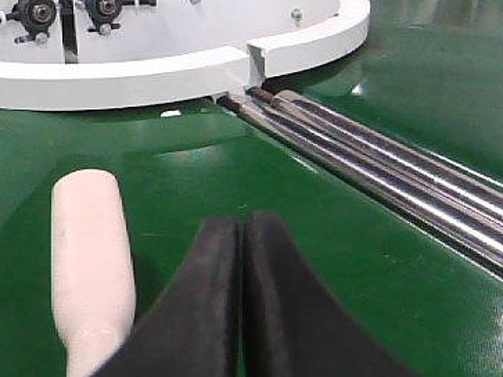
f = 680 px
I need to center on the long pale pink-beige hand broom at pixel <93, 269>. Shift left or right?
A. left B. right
A
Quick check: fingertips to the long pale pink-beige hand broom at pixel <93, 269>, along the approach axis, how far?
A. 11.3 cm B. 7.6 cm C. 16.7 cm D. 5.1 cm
C
